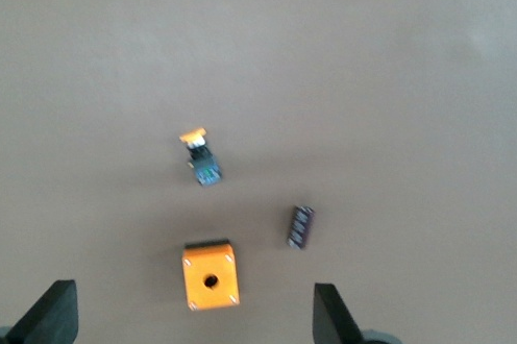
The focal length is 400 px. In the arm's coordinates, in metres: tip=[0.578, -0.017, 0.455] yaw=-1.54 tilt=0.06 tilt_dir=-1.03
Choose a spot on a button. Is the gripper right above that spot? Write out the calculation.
Button: pixel (201, 156)
Spot straight below the gripper: (199, 162)
Gap right in the picture ≈ 0.003 m
Gap up in the picture ≈ 0.008 m
Picture right, in the arm's axes = (cos(yaw), sin(yaw)) = (cos(-1.54), sin(-1.54)) = (0.031, -1.000)
Picture up, in the arm's axes = (-sin(yaw), cos(yaw)) = (1.000, 0.031)
Move = gap right * picture right + gap up * picture up = 0.003 * (0.031, -1.000) + 0.008 * (1.000, 0.031) = (0.008, -0.003) m
New position = tip + move = (0.578, -0.017) + (0.008, -0.003) = (0.586, -0.020) m
Length of the move = sqrt(0.008^2 + (-0.003)^2) = 0.009 m
Lined up (within 0.02 m)? 0.009 < 0.02, so yes
